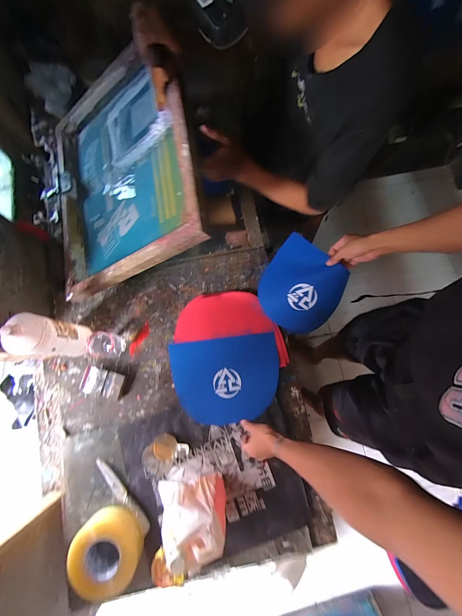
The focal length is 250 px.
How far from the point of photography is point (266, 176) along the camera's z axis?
0.615 meters

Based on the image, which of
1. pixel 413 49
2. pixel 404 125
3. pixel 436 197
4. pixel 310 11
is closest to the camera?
pixel 310 11

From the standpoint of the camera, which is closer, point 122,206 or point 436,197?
point 122,206

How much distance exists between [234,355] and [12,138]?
3.435ft

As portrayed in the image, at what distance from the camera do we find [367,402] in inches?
22.59

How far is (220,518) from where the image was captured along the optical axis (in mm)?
501

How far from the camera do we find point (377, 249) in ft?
1.778

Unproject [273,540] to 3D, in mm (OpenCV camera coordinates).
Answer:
(104, 565, 609)

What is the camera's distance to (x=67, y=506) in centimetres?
61.8

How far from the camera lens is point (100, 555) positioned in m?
0.559

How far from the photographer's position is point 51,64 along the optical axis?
843 mm

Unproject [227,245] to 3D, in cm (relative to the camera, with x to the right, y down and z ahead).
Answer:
(-2.0, -33.1, 132.6)

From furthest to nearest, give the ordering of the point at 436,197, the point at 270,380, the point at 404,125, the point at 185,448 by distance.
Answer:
the point at 436,197 → the point at 404,125 → the point at 270,380 → the point at 185,448

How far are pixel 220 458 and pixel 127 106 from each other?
950 millimetres

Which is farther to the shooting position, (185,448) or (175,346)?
(175,346)

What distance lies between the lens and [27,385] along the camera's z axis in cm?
99.3

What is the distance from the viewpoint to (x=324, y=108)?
102.9 centimetres

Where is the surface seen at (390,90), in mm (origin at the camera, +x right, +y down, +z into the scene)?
(687, -937, 1080)

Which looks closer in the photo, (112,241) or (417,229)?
(417,229)

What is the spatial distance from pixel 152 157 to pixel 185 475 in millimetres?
784

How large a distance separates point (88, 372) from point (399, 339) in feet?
2.456

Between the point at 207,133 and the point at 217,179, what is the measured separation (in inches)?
4.04

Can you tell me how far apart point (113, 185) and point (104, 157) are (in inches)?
3.70
